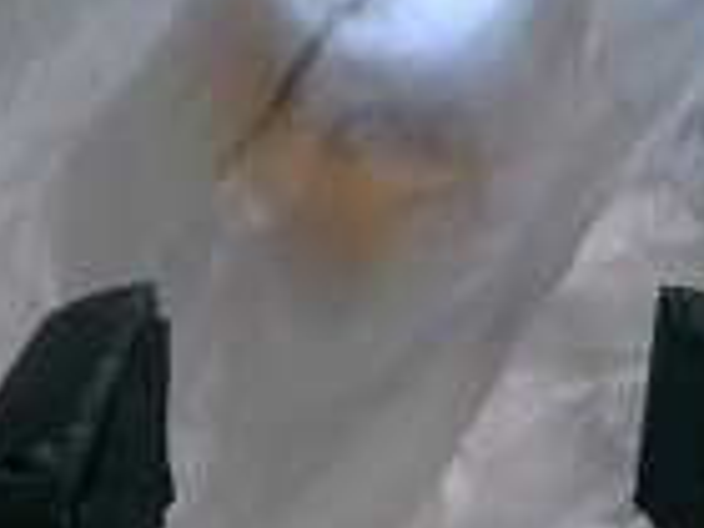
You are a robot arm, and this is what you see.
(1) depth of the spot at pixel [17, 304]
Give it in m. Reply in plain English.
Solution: Along the camera's viewing axis, the spot at pixel [17, 304] is 0.237 meters out.
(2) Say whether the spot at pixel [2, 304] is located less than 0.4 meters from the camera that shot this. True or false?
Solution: true
